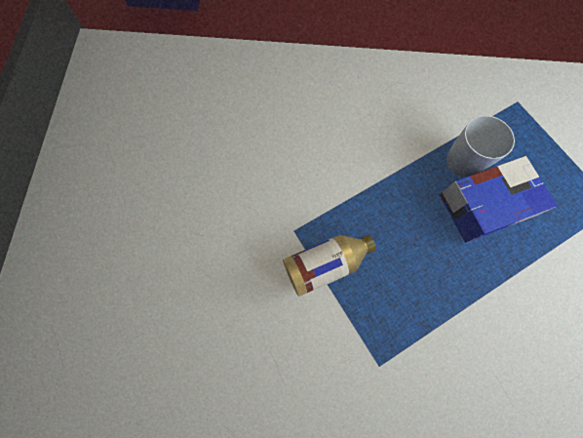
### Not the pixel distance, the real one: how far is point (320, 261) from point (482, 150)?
~393 millimetres

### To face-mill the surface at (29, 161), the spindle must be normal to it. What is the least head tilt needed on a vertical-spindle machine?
~90°

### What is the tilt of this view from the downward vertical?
~18°

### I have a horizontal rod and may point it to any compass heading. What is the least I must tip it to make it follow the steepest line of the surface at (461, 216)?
~90°

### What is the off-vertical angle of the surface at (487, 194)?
~90°

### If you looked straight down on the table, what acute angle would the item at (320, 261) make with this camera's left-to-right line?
~24°

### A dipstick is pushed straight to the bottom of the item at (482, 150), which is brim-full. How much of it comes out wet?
~80 millimetres

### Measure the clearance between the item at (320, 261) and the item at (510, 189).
~169 millimetres

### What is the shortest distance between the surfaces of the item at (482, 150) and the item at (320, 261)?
~218 millimetres

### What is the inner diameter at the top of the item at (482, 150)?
~79 millimetres

